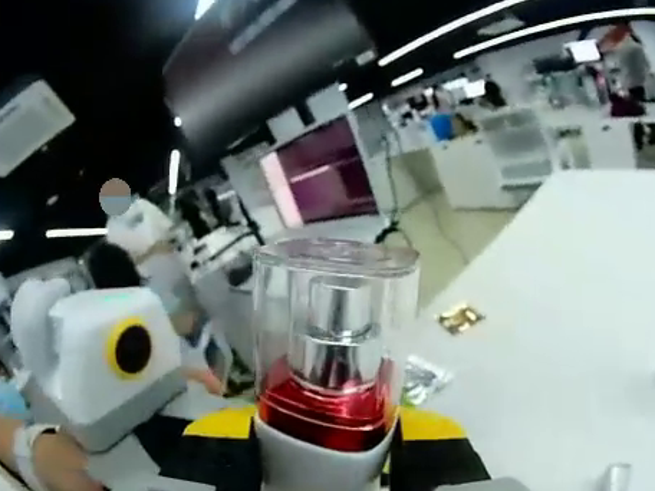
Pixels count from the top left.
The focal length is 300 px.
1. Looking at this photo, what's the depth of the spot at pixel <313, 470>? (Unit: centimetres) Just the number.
7.0
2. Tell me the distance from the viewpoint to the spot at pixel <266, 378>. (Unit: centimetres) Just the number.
7.6
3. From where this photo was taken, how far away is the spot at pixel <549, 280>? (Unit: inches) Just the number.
16.5
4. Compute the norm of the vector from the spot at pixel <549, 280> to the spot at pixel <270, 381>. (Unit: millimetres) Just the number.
524
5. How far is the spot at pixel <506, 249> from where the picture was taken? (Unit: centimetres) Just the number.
57.2
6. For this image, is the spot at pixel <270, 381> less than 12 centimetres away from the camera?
yep
